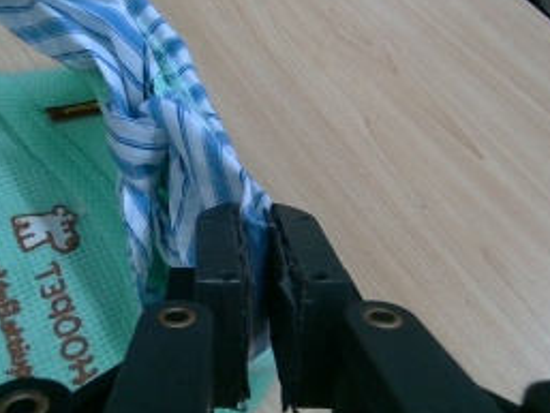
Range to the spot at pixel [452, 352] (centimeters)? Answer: Approximately 21.3 cm
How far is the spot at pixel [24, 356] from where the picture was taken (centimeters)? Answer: Approximately 14.8 cm
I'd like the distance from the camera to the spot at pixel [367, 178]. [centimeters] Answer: Approximately 24.7 cm
